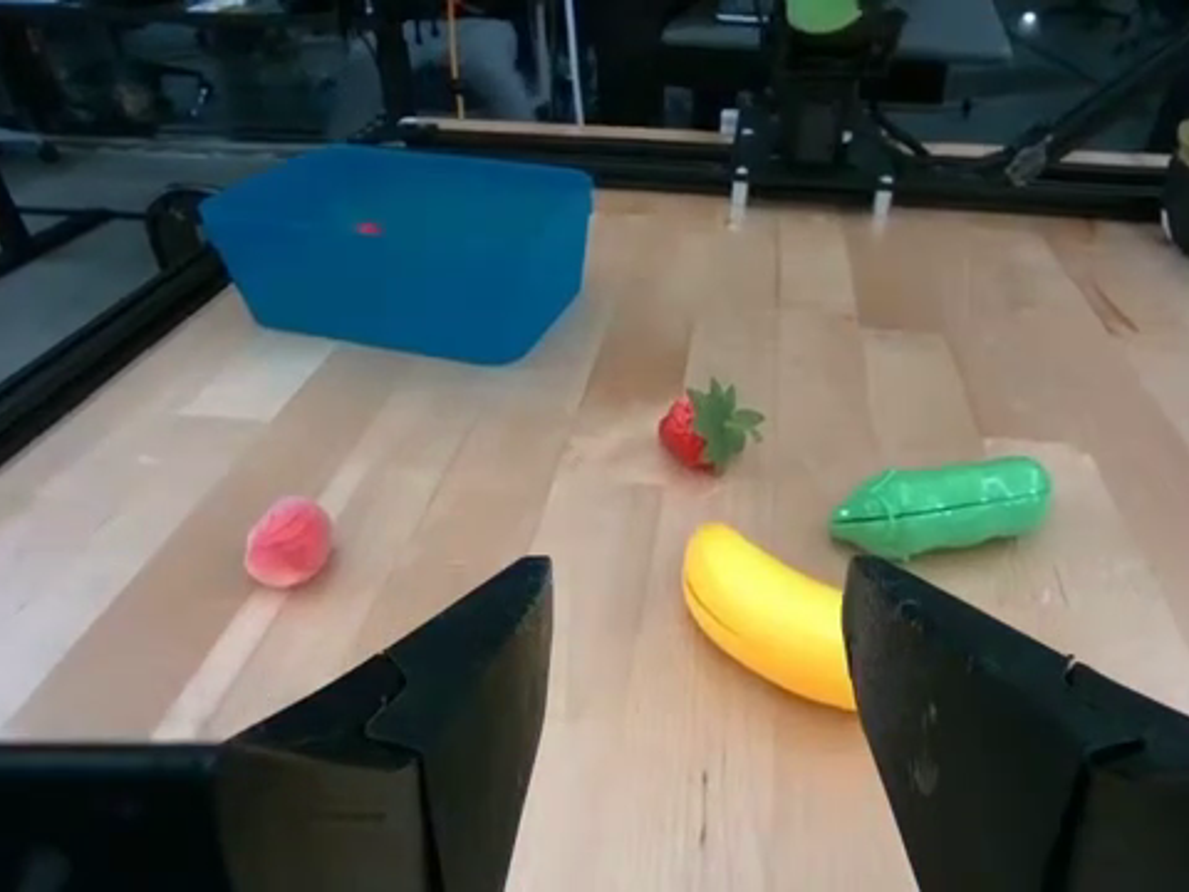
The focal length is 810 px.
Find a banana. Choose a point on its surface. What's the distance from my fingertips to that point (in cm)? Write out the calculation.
Where the fingertips would meet: at (705, 594), depth ≈ 11.0 cm
Banana: at (764, 608), depth ≈ 24.9 cm
Ahead = object depth - fingertip depth = 24.9 - 11.0 = 13.9 cm
Right of the fingertips ≈ 3.1 cm
Down from the fingertips ≈ 2.9 cm
Straight-line distance = sqrt(ahead^2 + right^2 + down^2) = sqrt(13.9^2 + 3.1^2 + 2.9^2) = 14.5 cm
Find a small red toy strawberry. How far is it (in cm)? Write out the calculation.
Location: (704, 429)
Edge pixels: (679, 397), (737, 455)
Size in the image = sqrt((737 - 679)^2 + (455 - 397)^2) = 82 px
True size ≈ 3.5 cm
Depth = focal length * true size / size in the image = 810 * 3.5 / 82 = 34.6 cm
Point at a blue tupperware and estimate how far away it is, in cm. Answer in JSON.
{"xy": [395, 249], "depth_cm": 38.5}
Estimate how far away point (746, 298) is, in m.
0.481
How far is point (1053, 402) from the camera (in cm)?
39.3
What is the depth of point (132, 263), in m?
2.396
